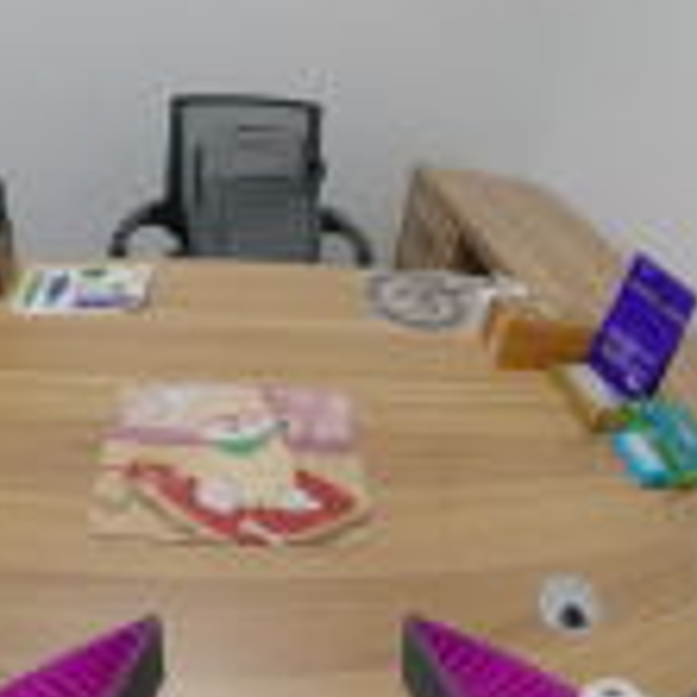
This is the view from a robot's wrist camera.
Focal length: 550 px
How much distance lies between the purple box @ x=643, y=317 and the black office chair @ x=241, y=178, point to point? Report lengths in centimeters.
100.8 centimeters
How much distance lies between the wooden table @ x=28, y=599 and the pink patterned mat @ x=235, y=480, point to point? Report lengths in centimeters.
22.1 centimeters
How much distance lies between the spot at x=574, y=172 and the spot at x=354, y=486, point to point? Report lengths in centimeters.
146.5 centimeters
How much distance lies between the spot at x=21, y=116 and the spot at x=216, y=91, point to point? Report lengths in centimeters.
68.6 centimeters
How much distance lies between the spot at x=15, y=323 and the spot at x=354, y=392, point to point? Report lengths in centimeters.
45.8 centimeters
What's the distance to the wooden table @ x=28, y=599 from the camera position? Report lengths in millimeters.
348 millimeters
